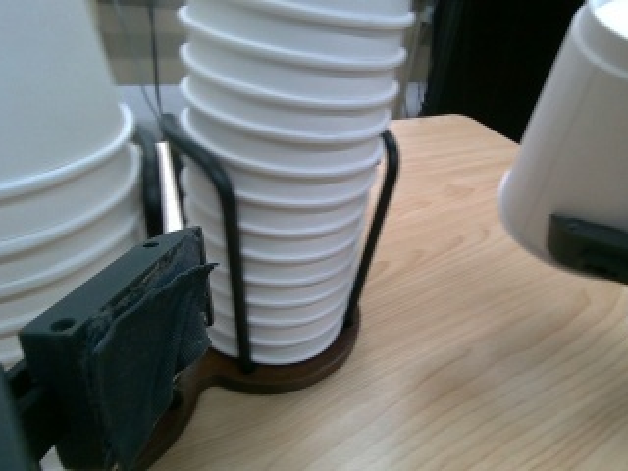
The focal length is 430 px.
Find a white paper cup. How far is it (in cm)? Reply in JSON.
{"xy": [279, 24], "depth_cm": 13.4}
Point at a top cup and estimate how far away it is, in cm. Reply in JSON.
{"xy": [40, 110], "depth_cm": 10.4}
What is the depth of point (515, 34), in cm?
131.9
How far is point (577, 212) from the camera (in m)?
0.18
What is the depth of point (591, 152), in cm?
16.8
